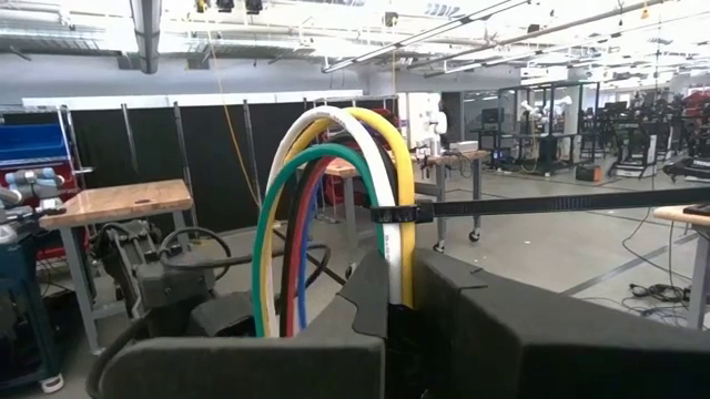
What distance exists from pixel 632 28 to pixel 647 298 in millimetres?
4173

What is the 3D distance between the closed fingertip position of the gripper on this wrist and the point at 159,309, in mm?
282

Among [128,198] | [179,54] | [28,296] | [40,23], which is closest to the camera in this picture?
[28,296]

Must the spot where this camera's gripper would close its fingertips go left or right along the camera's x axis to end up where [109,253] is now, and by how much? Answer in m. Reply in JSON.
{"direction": "left", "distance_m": 0.344}

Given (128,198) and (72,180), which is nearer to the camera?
(128,198)

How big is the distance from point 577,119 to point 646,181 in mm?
1353

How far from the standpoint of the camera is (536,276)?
3.01m

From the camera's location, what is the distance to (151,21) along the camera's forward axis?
3.07 m

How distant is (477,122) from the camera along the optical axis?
5.90 meters

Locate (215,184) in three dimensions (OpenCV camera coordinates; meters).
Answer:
(-1.765, -0.216, 4.489)

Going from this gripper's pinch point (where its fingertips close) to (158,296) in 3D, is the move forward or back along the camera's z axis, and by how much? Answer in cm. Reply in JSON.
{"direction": "forward", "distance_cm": 19.6}

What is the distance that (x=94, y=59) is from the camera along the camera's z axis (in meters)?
4.54

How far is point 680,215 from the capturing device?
69.16 inches

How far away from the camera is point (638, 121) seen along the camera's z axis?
538.1 centimetres

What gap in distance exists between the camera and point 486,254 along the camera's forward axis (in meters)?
3.55

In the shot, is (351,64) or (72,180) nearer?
(72,180)

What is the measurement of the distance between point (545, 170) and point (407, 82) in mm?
2867

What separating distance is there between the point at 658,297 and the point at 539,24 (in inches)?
170.66

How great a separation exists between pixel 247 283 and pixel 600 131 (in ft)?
18.98

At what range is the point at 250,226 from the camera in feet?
15.78

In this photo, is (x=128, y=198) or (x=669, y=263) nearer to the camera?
(x=128, y=198)

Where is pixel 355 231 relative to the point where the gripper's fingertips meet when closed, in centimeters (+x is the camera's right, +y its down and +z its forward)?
(-1.9, 26.2, 331.6)

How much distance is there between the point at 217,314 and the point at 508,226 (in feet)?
14.59

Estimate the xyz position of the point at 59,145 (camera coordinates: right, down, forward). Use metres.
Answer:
(-2.978, -0.562, 3.554)

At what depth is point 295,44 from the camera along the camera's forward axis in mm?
5142

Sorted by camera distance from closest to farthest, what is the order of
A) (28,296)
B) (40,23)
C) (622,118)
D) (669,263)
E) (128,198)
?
1. (28,296)
2. (128,198)
3. (669,263)
4. (40,23)
5. (622,118)

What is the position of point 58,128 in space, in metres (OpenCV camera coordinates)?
(-3.010, -0.745, 3.578)
